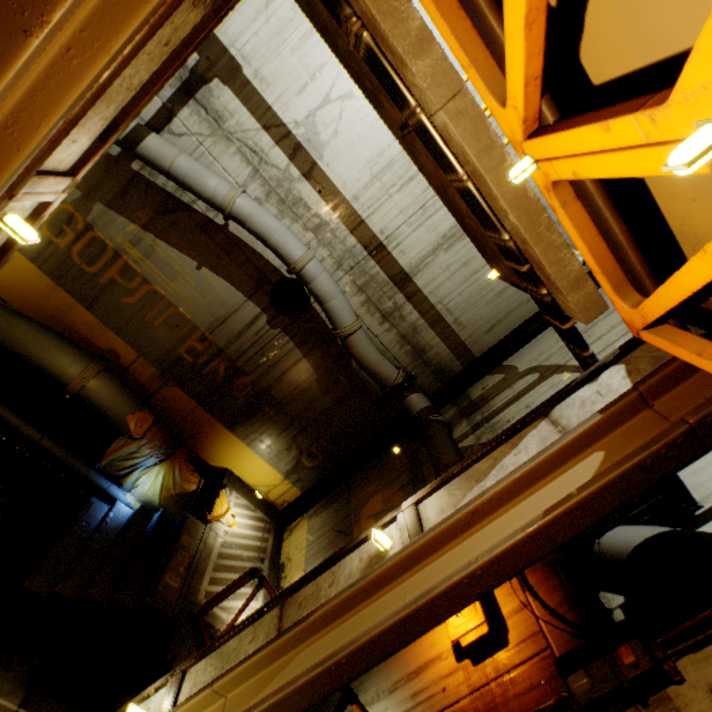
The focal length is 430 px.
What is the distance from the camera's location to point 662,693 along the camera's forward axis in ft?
12.4

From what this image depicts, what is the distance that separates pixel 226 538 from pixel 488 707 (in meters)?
5.89

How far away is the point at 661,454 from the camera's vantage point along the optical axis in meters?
2.41

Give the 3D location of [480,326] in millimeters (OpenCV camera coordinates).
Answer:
(2758, -648, 9548)

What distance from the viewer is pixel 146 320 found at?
9134 mm

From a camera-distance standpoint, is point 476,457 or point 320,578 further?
point 320,578

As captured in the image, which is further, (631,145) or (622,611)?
(622,611)

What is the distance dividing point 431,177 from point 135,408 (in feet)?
23.9

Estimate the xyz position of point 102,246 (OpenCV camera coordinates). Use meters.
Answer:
(-4.96, -2.13, 8.57)

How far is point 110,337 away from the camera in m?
9.22

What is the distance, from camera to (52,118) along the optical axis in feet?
6.79

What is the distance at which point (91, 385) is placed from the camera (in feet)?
27.2

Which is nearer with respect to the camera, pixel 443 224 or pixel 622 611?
pixel 622 611

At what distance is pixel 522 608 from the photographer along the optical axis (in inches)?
204

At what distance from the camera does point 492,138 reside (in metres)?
2.95

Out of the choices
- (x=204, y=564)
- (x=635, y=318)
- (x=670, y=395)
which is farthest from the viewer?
(x=204, y=564)

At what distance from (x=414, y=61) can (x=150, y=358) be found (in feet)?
27.7

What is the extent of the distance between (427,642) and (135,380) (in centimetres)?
771

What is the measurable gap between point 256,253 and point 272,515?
627 cm

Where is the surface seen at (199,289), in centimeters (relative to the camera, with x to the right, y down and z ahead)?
(-322, -135, 896)

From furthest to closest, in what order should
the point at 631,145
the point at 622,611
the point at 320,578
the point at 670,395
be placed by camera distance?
the point at 622,611
the point at 320,578
the point at 670,395
the point at 631,145

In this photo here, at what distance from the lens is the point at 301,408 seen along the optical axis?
1005cm

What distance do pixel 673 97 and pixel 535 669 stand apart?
5.47 meters
